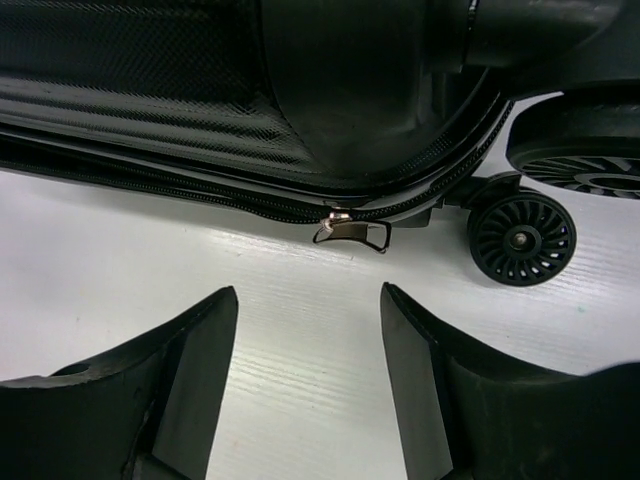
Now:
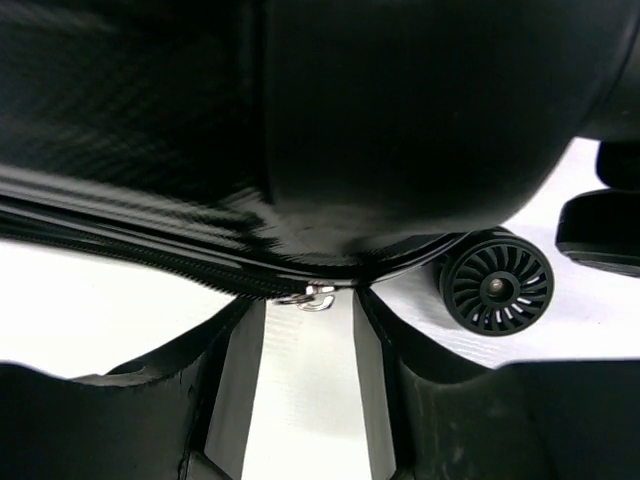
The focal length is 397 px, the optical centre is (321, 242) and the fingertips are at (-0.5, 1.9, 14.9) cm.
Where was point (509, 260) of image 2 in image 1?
[531, 214]
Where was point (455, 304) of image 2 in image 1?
[480, 254]
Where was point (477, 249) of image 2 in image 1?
[500, 204]
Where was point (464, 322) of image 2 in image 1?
[488, 271]
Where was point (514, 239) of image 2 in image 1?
[536, 195]
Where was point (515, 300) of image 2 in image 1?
[537, 253]
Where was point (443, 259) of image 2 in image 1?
[472, 218]
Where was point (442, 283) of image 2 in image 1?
[469, 237]
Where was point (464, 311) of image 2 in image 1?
[488, 261]
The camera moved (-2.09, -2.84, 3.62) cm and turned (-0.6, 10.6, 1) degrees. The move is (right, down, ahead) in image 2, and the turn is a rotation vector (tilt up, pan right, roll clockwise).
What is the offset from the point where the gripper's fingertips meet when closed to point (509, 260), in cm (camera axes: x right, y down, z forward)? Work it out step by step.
Same point in image 1: (531, 214)
Lens distortion: small
With the camera's turn undone = (531, 214) rotated by (0.6, -10.6, -1) degrees = (444, 209)
Parallax in x = 444 - 509 = -65 px
Pixels from centre = 444 - 321 = 123 px
Depth = (focal length * move right - pixels from centre * move ahead) / parallax = (397 * (-2.09) - 123 * 3.62) / (-65) = (-829.73 - 445.26) / (-65) = -1274.99 / (-65) = 19.6 cm
Right of the camera = (x - centre x) * depth / focal length = (509 - 321) * 19.6 / 397 = 9.3 cm
Down from the camera = (y - centre y) * depth / focal length = (260 - 242) * 19.6 / 397 = 0.9 cm
From the fingertips = (right, down, depth) - fingertips = (9.3, 0.9, 19.6) - (-0.5, 1.9, 14.9) = (9.8, -1.0, 4.7) cm
Would the fingertips close on that exact spot? no
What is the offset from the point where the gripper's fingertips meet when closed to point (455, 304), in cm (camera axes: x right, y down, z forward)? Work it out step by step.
Same point in image 1: (480, 254)
Lens distortion: small
With the camera's turn undone = (480, 254) rotated by (0.6, -10.6, -1) degrees = (400, 247)
Parallax in y = 247 - 304 = -57 px
Pixels from centre = 247 - 242 = 5 px
Depth = (focal length * move down - pixels from centre * move ahead) / parallax = (397 * (-2.84) - 5 * 3.62) / (-57) = (-1127.48 - 18.1) / (-57) = -1145.58 / (-57) = 20.1 cm
Right of the camera = (x - centre x) * depth / focal length = (455 - 321) * 20.1 / 397 = 6.8 cm
Down from the camera = (y - centre y) * depth / focal length = (304 - 242) * 20.1 / 397 = 3.1 cm
From the fingertips = (right, down, depth) - fingertips = (6.8, 3.1, 20.1) - (-0.5, 1.9, 14.9) = (7.3, 1.2, 5.2) cm
Would the fingertips close on that exact spot? no
